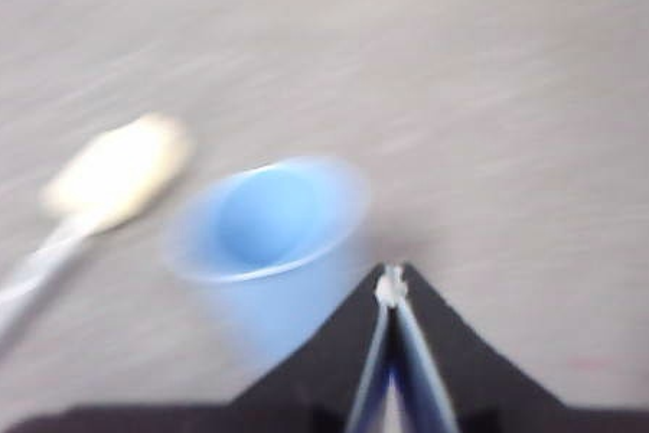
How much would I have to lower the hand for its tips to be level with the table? 9 inches
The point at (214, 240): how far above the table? 3 inches
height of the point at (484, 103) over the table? 0 inches
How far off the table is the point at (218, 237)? 3 inches
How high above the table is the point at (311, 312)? 2 inches
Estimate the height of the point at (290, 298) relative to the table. 3 inches
